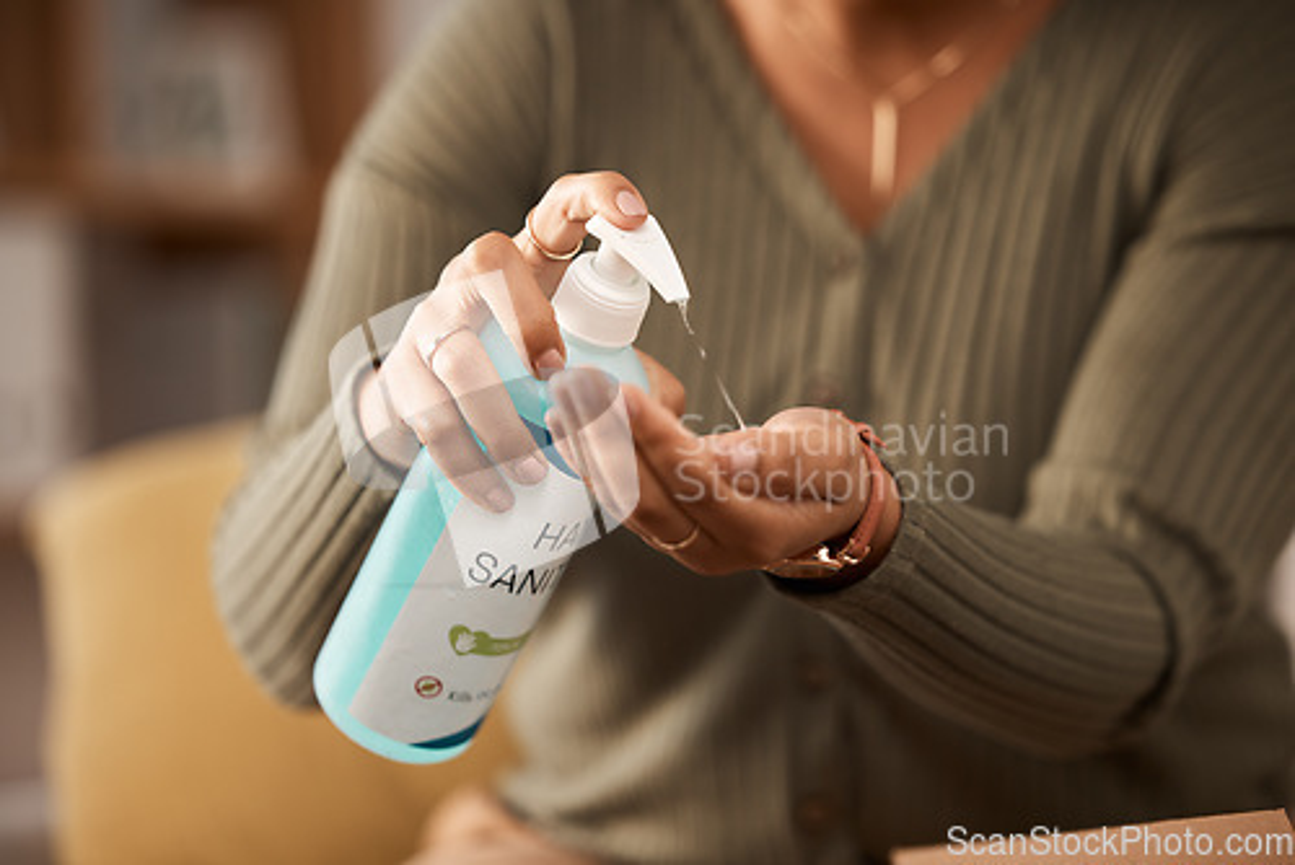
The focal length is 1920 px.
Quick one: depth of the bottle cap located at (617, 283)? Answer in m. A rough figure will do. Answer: Roughly 0.63 metres from the viewpoint.
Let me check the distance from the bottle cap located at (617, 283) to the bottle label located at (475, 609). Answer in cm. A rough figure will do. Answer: Close to 12 centimetres.
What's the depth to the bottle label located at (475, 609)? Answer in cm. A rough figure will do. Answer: Looks like 65 centimetres.
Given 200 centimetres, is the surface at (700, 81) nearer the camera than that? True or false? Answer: true
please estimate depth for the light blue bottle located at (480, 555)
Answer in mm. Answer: Somewhere near 638 millimetres.
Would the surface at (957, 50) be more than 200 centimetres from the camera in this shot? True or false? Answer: false
